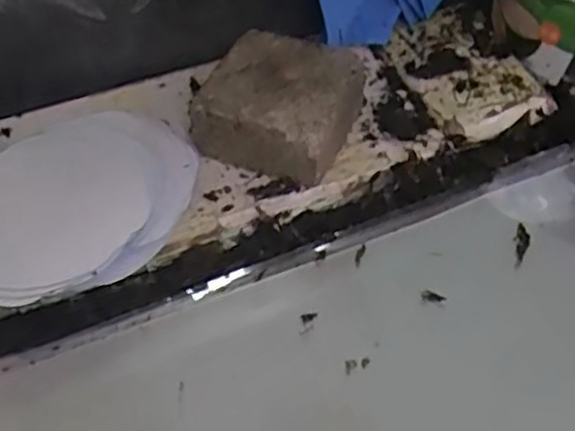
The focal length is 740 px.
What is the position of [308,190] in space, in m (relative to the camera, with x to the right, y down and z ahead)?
(0.015, -0.018, 0.536)

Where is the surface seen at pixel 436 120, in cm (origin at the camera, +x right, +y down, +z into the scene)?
(11.5, -7.3, 56.8)

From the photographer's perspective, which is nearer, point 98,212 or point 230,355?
point 230,355

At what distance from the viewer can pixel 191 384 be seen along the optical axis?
17.61 inches

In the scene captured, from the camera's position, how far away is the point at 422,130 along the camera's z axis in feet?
1.844

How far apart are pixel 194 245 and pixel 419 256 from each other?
0.513ft

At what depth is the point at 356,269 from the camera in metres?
0.501

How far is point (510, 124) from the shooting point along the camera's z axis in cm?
57.1

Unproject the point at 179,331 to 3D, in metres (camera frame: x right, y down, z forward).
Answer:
(-0.069, 0.075, 0.474)

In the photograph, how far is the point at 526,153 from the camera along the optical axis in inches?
22.22

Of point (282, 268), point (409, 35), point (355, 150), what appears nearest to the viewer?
point (282, 268)

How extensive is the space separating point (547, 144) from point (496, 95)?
0.178 feet

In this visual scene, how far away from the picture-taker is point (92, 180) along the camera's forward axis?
533mm

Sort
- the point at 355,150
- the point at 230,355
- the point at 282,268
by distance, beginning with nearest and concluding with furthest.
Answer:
1. the point at 230,355
2. the point at 282,268
3. the point at 355,150

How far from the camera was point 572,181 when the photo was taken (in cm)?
53.4

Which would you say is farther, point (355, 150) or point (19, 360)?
point (355, 150)

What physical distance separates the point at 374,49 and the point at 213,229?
0.731 ft

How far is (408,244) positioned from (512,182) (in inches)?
3.73

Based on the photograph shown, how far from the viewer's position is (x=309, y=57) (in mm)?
551

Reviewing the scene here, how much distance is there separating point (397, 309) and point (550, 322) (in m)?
0.095

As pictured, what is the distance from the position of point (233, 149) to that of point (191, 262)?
0.089m

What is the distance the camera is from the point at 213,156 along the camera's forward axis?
55.5 cm
